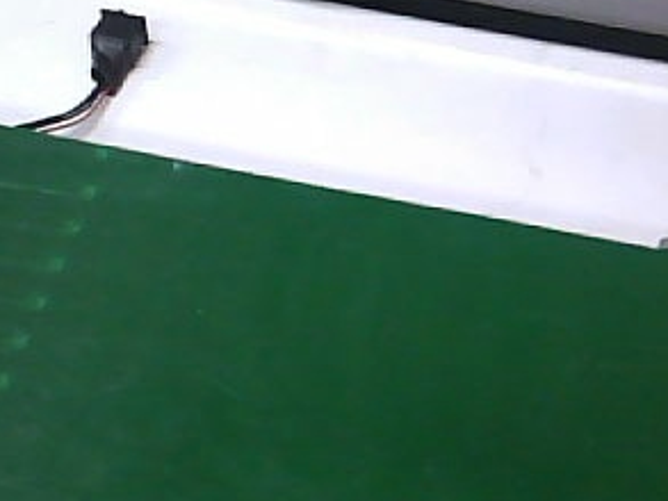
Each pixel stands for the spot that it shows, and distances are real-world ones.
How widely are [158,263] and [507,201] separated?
0.17 metres

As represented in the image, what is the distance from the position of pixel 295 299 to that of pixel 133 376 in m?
0.05

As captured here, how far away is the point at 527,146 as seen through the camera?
486 mm

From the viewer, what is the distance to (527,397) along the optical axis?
326 mm

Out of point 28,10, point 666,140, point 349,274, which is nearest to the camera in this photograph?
point 349,274

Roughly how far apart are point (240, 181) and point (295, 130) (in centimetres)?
11.8

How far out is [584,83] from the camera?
51.2cm

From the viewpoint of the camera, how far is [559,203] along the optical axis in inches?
18.31

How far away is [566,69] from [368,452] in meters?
0.27

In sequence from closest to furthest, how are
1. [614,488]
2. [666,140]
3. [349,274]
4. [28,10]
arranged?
[614,488] → [349,274] → [666,140] → [28,10]

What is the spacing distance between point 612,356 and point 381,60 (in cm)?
22.6

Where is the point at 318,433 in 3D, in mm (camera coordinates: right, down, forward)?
(-5, 52, 317)

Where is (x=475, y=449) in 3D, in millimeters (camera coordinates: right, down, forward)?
(40, 57, 315)

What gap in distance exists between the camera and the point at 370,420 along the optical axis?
320mm

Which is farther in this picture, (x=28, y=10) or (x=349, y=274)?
(x=28, y=10)

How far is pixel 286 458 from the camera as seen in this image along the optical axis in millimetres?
312

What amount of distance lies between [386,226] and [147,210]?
0.254 feet

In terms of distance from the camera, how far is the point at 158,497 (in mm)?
304

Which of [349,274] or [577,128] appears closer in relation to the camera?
[349,274]

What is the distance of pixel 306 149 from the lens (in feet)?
1.58

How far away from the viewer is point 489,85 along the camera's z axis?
51.0 cm

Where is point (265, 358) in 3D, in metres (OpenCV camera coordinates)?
(-0.020, 0.032, 0.333)

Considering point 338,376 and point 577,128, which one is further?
point 577,128
